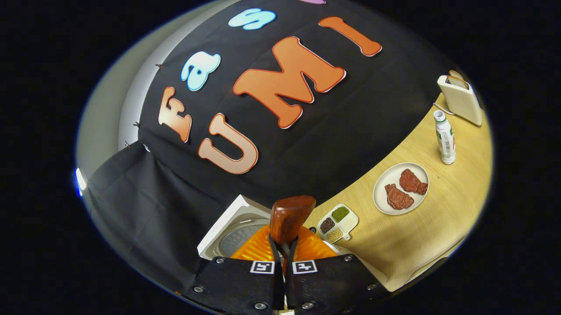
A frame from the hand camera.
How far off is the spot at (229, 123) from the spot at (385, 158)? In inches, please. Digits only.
28.0
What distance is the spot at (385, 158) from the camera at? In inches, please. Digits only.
18.9
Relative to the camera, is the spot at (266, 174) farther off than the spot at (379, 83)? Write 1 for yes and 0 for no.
1
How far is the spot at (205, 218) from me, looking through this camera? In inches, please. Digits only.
28.4
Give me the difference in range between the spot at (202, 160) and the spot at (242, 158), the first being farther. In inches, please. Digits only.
4.0
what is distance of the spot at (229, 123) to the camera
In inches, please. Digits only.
22.5
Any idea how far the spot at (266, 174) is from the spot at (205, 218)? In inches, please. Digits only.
20.9
